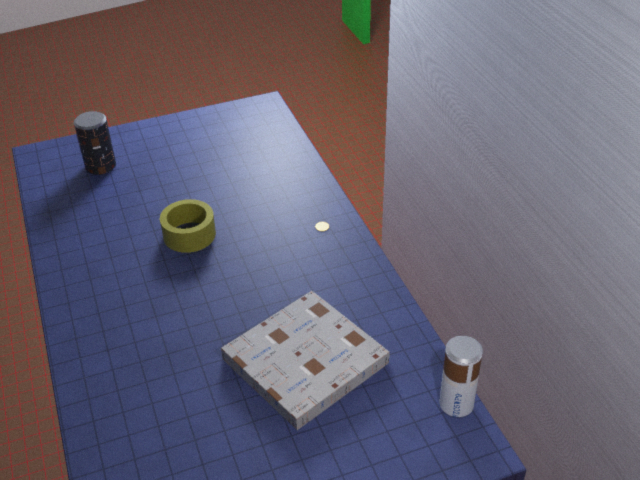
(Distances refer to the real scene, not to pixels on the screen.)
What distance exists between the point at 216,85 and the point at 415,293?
164.5 centimetres

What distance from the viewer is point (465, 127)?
5.834ft

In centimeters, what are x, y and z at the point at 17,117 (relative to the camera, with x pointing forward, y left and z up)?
(340.4, 123.9, 50.2)

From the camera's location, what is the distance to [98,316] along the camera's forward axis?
1.45 m

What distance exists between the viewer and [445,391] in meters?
1.25

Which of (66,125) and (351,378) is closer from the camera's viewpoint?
(351,378)

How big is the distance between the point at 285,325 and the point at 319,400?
0.547 feet

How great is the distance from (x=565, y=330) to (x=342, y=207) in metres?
0.49

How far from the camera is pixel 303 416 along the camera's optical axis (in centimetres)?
125.6

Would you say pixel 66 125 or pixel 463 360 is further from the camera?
pixel 66 125

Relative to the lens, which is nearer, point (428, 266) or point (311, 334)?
point (311, 334)

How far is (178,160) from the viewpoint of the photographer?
1.80 m

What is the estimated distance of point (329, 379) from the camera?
130.1cm

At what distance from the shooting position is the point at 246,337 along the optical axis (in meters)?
1.37

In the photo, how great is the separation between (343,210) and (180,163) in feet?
1.27

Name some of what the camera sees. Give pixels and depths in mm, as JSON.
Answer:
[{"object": "can", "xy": [95, 142], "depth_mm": 1710}]

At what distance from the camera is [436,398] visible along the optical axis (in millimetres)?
1305

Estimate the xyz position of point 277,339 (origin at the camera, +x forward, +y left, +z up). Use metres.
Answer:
(1.366, 0.070, -0.163)
